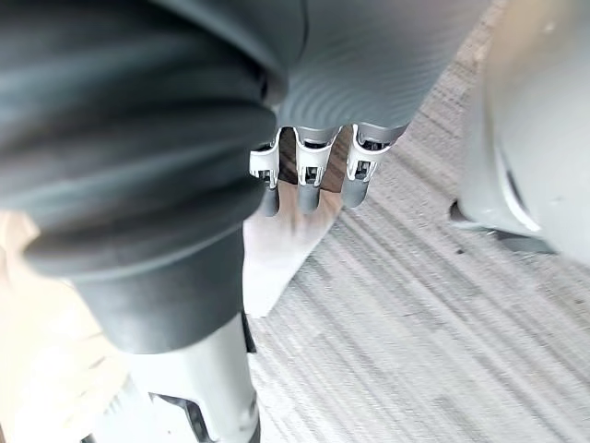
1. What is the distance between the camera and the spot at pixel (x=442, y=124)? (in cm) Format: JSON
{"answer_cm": 51.9}
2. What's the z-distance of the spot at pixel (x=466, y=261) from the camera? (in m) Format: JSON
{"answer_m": 0.526}
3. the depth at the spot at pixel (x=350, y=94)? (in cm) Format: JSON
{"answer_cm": 8.2}
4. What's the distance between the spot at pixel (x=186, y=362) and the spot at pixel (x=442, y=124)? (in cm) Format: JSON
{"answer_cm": 59.7}
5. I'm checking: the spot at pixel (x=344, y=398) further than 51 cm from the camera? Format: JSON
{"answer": true}
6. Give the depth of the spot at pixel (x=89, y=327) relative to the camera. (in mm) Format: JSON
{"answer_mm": 690}
